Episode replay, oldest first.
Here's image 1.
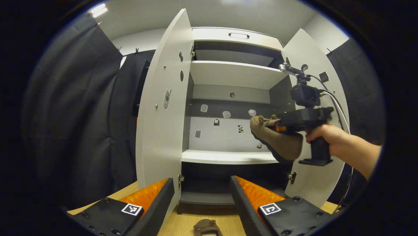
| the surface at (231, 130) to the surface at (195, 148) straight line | 0.261 metres |
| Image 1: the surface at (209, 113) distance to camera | 0.768 metres |
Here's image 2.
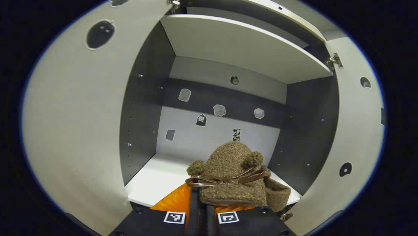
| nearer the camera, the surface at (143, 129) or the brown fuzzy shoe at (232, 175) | The brown fuzzy shoe at (232, 175) |
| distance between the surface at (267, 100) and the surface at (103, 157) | 0.572 metres |
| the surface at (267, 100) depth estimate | 0.486 metres |
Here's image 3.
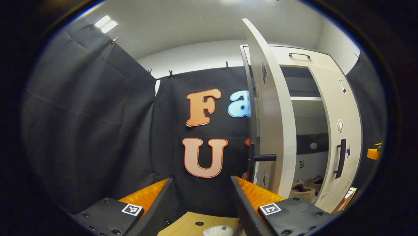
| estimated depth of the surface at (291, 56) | 0.412 metres |
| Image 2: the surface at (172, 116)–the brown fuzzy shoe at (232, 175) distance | 0.388 metres |
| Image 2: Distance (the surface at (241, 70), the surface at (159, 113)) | 0.389 metres |
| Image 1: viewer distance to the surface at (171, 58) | 0.283 metres |
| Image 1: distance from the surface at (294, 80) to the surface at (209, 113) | 0.551 metres |
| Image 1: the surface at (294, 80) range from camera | 0.466 metres |
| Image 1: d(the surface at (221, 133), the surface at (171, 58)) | 0.573 metres |
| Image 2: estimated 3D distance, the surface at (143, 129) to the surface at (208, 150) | 0.280 metres |
